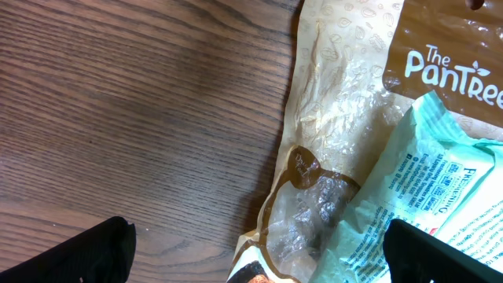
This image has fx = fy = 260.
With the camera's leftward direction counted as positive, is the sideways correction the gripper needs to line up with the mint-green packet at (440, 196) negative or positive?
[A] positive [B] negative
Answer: B
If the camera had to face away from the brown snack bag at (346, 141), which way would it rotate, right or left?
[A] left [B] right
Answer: A
